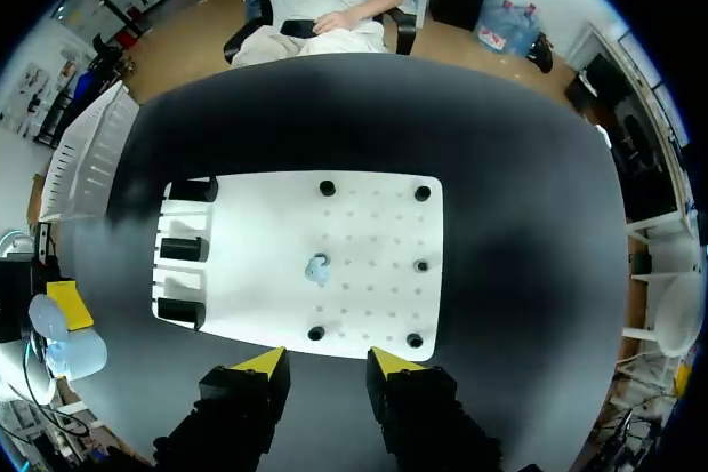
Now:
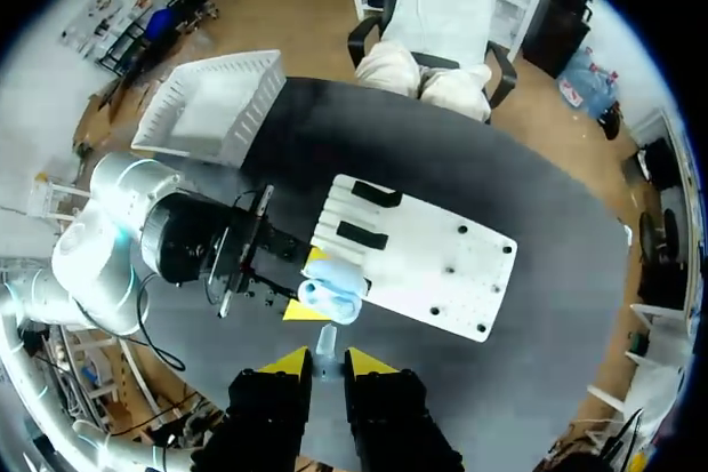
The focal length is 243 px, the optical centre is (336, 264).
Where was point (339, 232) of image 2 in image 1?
[163, 253]
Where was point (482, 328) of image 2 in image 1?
[416, 340]
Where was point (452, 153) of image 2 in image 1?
[301, 97]
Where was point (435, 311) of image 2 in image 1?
[317, 334]
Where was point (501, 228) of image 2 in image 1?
[400, 165]
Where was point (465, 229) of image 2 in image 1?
[331, 185]
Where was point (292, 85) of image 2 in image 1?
[143, 110]
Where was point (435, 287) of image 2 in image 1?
[306, 293]
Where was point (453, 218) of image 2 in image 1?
[308, 177]
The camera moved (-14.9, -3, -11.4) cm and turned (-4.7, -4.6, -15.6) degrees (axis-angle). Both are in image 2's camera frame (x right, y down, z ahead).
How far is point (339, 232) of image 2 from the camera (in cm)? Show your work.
Match in image 1: (163, 253)
Lens distortion: too large to triangulate
Depth by eye ≈ 31.6 cm
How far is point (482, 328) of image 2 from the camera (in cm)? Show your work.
Match in image 1: (416, 340)
Lens distortion: too large to triangulate
Depth by eye ≈ 29.5 cm
